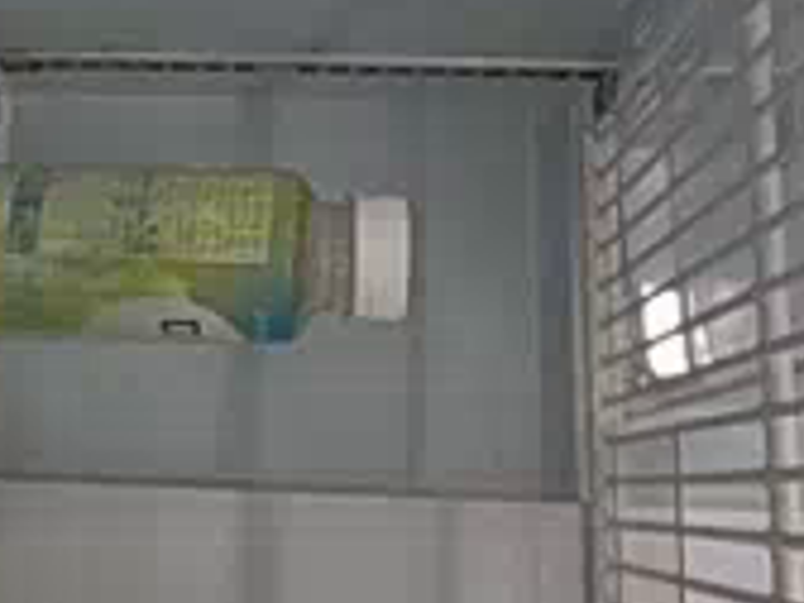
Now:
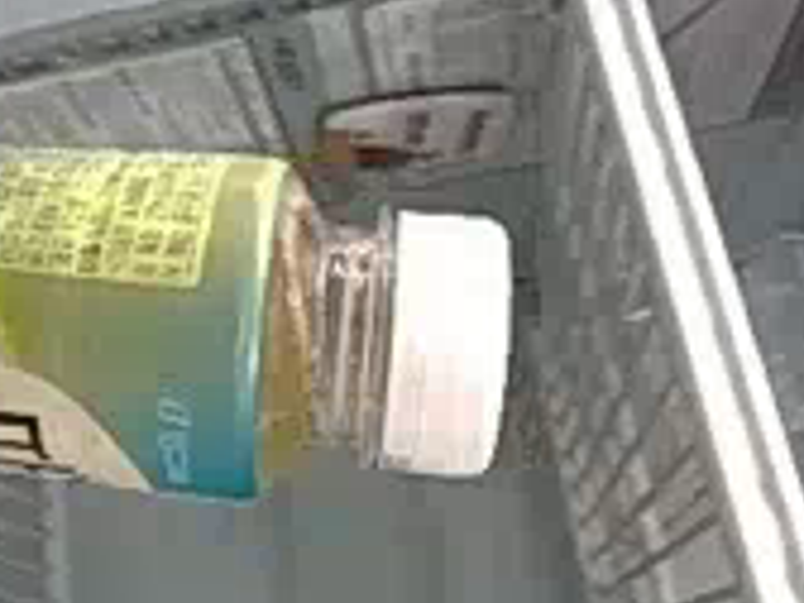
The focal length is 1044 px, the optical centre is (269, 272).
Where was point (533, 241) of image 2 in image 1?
[639, 24]
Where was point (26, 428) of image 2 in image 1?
moved
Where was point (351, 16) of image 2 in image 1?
out of view
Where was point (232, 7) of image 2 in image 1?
out of view
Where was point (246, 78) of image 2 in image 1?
out of view
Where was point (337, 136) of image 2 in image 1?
out of view
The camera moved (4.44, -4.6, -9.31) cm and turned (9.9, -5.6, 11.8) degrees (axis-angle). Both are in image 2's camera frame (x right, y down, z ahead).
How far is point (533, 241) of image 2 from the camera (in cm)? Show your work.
Match in image 1: (639, 24)
Lens distortion: small
Without the rotation = (639, 24) rotated by (-9.9, 5.6, -11.8) degrees = (702, 121)
Parallax in x = 702 − 533 = 169 px
Pixels from centre = 702 − 269 = 433 px
Depth = (focal length × move right − pixels from centre × move ahead) ÷ parallax = (1044 × 4.44 − 433 × (-9.31)) ÷ 169 = (4635.36 − (-4031.23)) ÷ 169 = 8666.59 ÷ 169 = 51.3 cm
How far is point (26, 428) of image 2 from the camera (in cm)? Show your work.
Match in image 1: it moved, so can't triangulate
Estimated depth ≈ 14.4 cm
